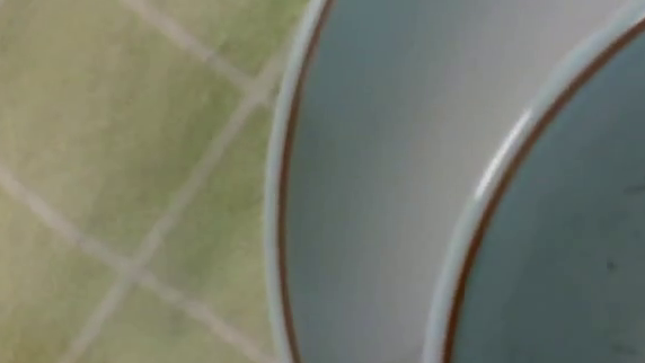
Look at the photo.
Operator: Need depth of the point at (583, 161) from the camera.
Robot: 14.4 cm
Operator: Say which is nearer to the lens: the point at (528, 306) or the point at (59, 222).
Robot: the point at (528, 306)
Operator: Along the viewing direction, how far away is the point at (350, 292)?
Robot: 16.9 cm
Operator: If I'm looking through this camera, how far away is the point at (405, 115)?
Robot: 16.5 cm
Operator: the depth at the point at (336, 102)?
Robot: 16.2 cm
